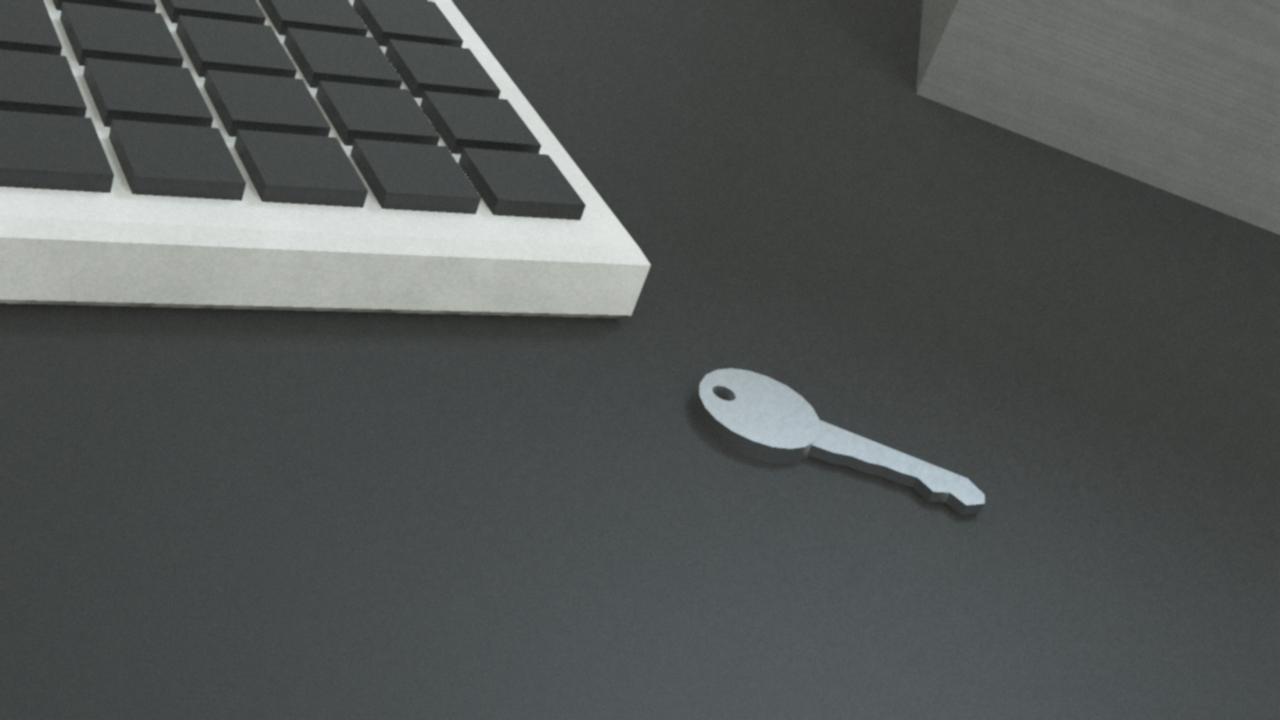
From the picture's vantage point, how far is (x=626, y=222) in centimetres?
32.0

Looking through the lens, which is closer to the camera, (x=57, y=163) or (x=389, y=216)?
(x=57, y=163)

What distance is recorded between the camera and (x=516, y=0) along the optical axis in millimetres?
394

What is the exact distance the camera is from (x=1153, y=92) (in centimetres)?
42.0

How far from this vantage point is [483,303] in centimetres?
27.3

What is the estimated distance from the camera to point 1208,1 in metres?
0.408

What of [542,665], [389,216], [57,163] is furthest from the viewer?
[389,216]

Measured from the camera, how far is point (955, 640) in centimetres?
24.6

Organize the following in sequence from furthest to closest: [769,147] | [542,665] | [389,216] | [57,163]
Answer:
[769,147] → [389,216] → [57,163] → [542,665]

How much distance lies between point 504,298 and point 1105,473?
0.110 meters

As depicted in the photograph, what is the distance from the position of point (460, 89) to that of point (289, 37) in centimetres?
3.1

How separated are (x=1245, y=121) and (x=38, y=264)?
0.297 metres

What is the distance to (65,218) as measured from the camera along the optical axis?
235mm

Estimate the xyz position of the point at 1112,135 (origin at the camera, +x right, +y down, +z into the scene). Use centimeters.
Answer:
(11.6, -5.5, 42.7)

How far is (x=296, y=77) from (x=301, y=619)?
118mm

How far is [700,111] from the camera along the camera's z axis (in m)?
0.375

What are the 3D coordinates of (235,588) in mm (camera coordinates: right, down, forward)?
(-48, 27, 207)

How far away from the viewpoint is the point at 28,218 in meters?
0.232

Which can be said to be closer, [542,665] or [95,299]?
[542,665]

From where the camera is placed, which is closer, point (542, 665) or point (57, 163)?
point (542, 665)

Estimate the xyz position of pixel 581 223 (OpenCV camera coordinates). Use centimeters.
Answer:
(-1.0, -2.2, 28.3)

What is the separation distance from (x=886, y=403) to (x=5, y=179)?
0.145 metres

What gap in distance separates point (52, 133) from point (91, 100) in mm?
19
